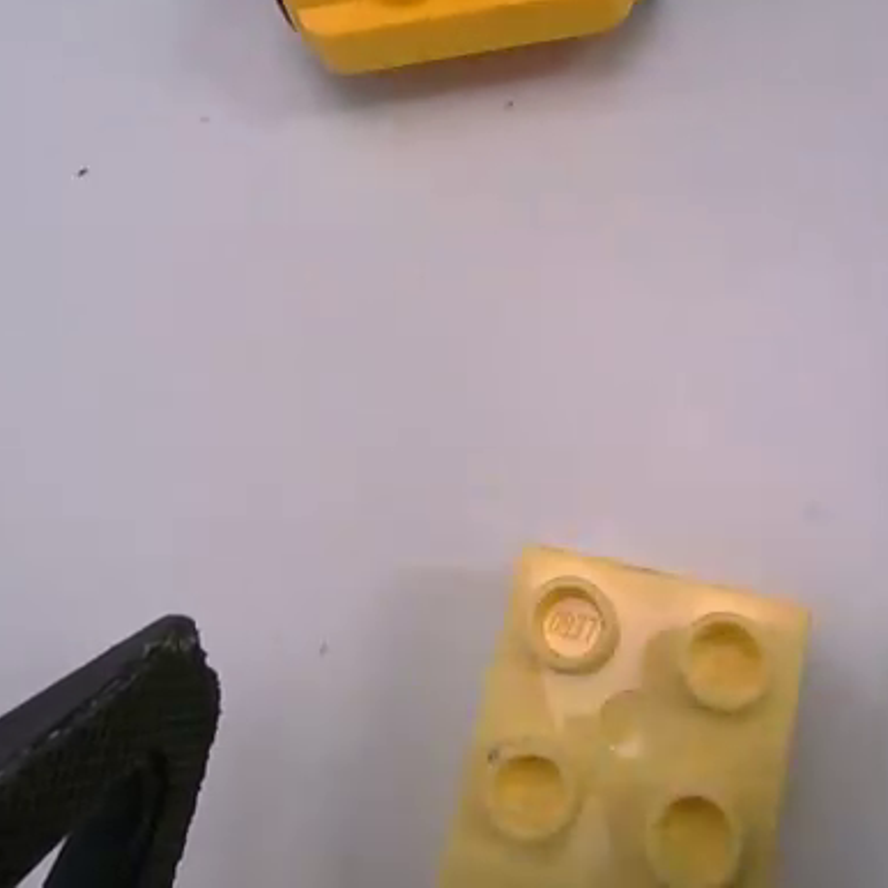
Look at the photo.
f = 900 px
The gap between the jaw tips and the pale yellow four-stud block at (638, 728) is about 0.4 in.
